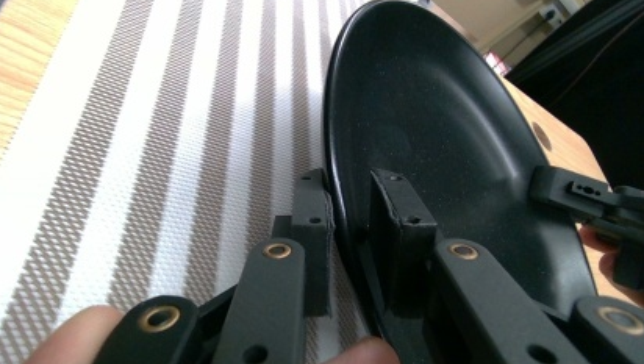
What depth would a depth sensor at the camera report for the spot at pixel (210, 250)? Approximately 12.8 cm
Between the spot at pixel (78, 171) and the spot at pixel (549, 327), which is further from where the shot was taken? The spot at pixel (78, 171)
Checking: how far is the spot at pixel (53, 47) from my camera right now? Approximately 12.4 cm
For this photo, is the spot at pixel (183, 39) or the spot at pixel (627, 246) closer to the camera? The spot at pixel (183, 39)
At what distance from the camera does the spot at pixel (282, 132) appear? Approximately 17.6 cm
